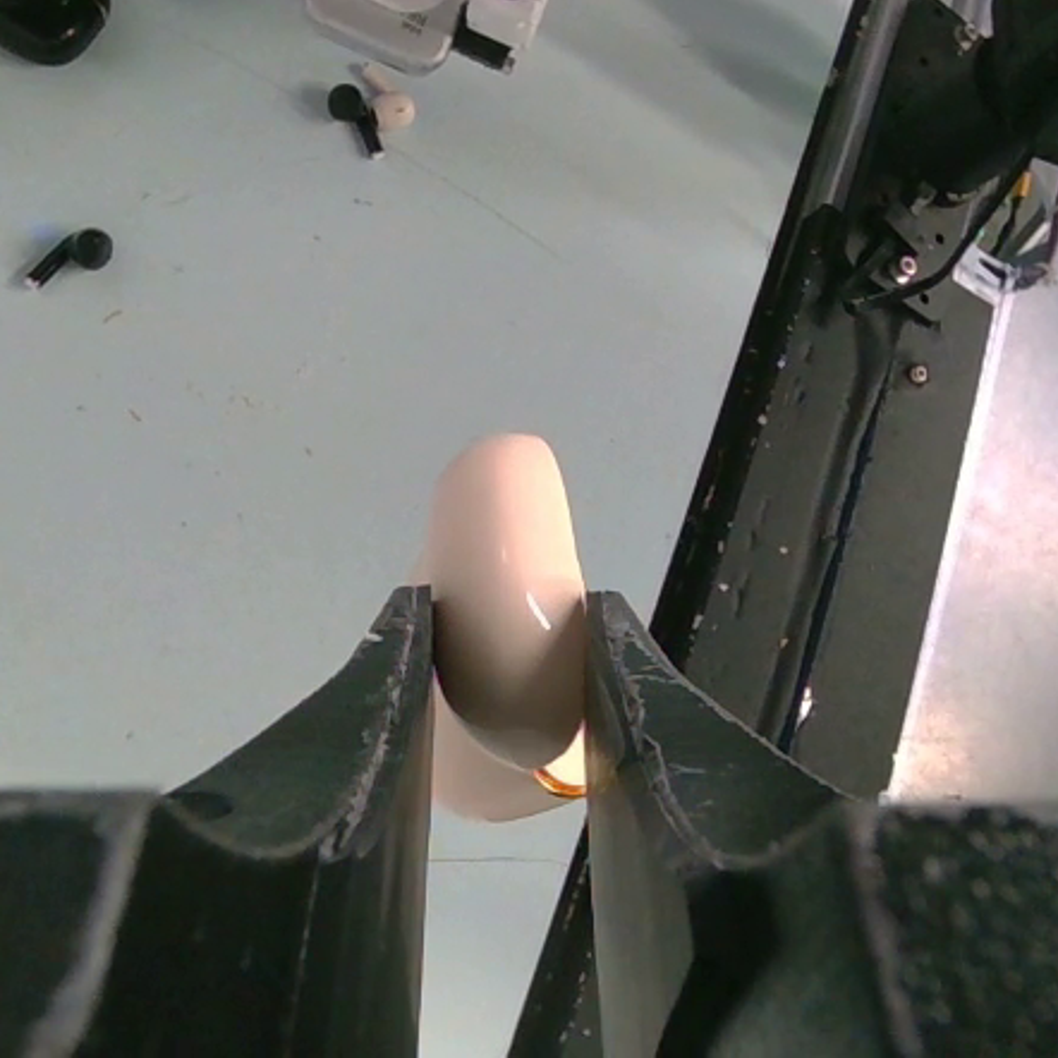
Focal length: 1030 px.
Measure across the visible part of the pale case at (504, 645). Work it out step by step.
Real size ~ 6.3 cm
Opposite edges: (488, 438), (518, 819)
Size in the image = sqrt((518 - 488)**2 + (819 - 438)**2) = 382 px
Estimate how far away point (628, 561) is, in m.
0.439
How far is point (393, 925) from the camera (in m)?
0.090
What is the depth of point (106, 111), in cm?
38.4
